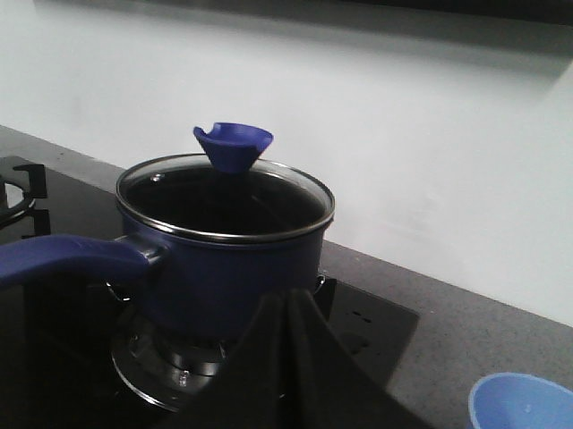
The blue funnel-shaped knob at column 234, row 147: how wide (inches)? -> 1.8 inches.
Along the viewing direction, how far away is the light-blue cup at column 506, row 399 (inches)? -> 10.4 inches.
